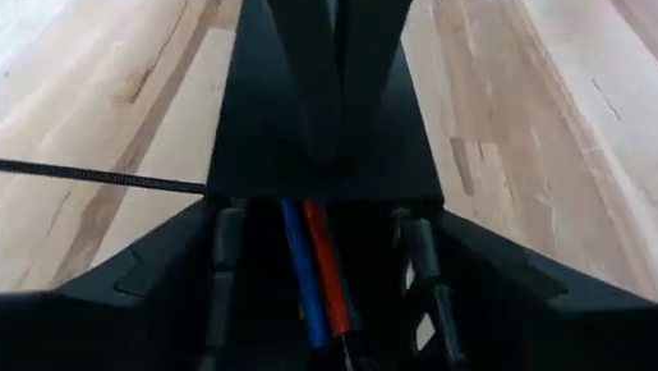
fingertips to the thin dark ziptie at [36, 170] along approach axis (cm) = 4.9
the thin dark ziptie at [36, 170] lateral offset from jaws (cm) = 10.5 to the left
